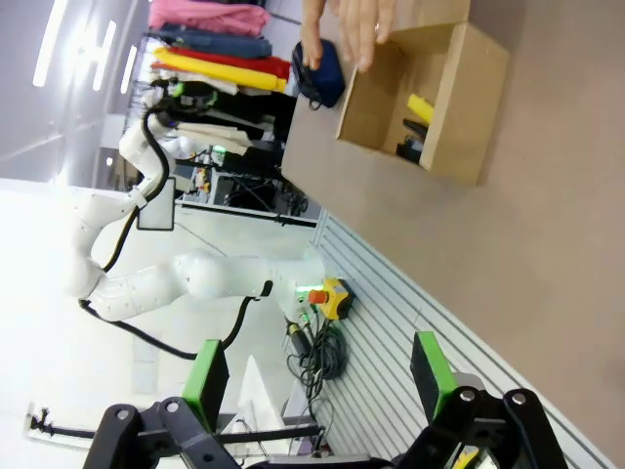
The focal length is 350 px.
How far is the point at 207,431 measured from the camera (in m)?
0.08

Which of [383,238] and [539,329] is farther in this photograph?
[383,238]

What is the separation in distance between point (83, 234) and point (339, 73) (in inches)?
29.01

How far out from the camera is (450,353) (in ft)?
1.84

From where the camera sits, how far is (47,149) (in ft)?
9.74

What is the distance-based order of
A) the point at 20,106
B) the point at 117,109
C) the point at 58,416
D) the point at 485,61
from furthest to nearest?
the point at 117,109, the point at 20,106, the point at 58,416, the point at 485,61

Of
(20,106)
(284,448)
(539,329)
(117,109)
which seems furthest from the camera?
(117,109)

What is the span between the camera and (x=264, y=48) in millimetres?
1732

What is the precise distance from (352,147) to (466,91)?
14.05 inches

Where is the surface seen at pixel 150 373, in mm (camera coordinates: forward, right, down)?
(1344, -697, 572)

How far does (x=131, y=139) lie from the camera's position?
32.03 inches

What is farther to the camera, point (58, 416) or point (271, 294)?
point (58, 416)

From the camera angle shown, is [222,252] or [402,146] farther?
[222,252]

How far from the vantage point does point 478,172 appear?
1.298 ft

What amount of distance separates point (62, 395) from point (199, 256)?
1.09 metres

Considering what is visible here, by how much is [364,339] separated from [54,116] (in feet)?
12.95

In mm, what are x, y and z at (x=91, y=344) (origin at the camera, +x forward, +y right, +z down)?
(1240, -929, 433)

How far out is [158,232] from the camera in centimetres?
113.0

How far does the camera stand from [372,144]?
1.925 feet

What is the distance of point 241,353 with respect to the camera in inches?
50.30

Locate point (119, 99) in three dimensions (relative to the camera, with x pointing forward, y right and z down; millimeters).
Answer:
(5608, -3636, -2674)

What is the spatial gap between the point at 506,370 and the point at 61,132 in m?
4.55

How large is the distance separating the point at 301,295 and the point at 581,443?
0.75 metres
